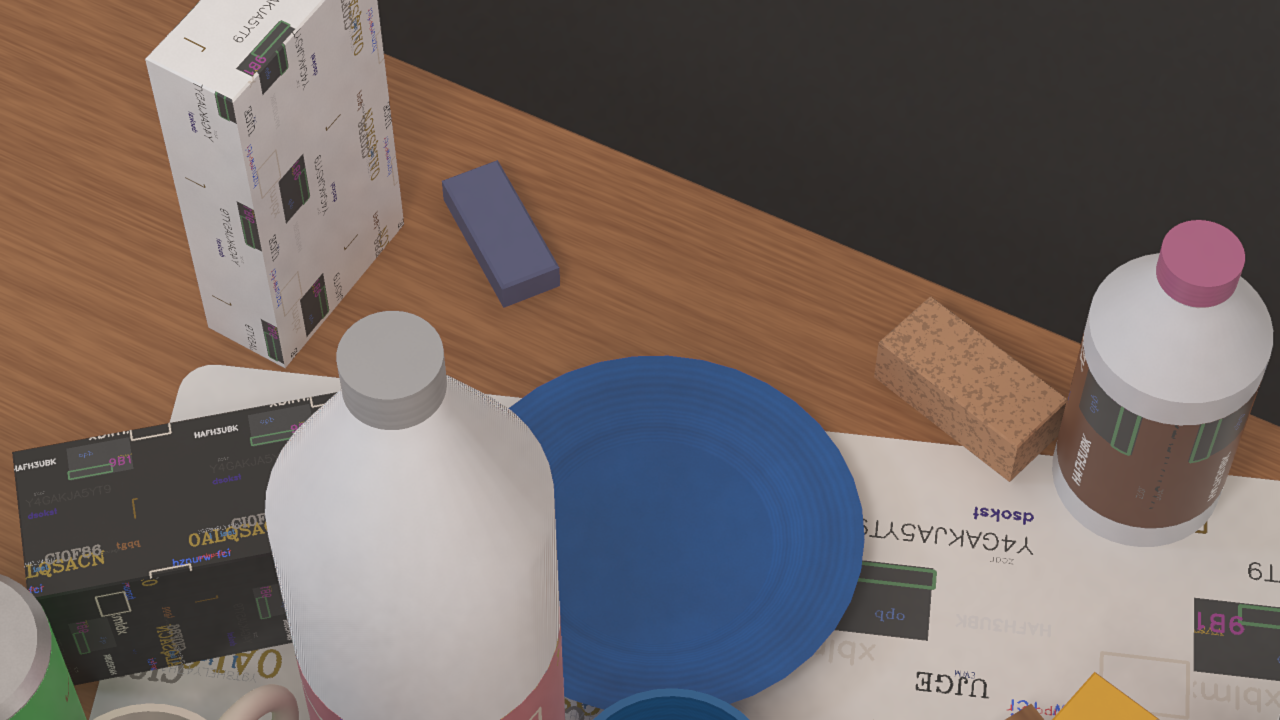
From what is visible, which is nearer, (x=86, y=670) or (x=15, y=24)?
(x=86, y=670)

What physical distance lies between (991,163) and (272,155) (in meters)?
0.633

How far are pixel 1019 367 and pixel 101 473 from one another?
37.0 cm

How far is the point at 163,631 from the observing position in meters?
1.006

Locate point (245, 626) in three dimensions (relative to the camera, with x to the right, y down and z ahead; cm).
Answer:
(-15.2, 10.3, 101.7)

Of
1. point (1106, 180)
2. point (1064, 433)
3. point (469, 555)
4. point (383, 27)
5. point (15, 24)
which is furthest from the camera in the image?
point (383, 27)

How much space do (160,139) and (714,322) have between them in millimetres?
266

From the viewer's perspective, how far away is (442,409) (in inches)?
29.50

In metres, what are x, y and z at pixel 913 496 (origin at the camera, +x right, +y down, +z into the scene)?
(0.112, 0.056, 1.074)

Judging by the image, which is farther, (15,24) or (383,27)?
(383,27)

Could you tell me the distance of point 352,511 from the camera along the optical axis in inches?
30.04

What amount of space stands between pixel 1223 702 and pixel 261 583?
0.374 m

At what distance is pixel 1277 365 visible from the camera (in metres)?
1.554

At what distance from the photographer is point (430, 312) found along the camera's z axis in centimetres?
112.6

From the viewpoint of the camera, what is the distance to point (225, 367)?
110.9 centimetres

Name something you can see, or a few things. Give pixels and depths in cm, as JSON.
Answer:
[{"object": "bottle", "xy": [1162, 389], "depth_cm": 97.3}]

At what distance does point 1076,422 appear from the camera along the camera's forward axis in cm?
103.0

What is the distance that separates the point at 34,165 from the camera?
117.0 centimetres
